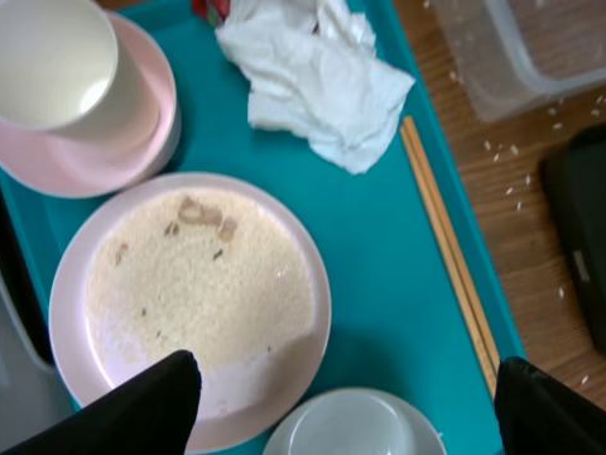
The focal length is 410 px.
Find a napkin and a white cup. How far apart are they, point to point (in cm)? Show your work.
Napkin: at (327, 95), depth: about 28.0 cm
White cup: at (54, 77), depth: about 21.8 cm
Difference in the image plane: about 14.3 cm
Depth difference = 28.0 - 21.8 = 6.2 cm
Total distance = sqrt(difference in the image plane^2 + depth difference^2) = sqrt(14.3^2 + 6.2^2) = 15.6 cm
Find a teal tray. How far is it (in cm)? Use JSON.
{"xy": [400, 351], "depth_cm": 30.2}
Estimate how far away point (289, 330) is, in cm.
29.1
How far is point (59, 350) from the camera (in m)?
0.267
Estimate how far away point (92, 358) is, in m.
0.279
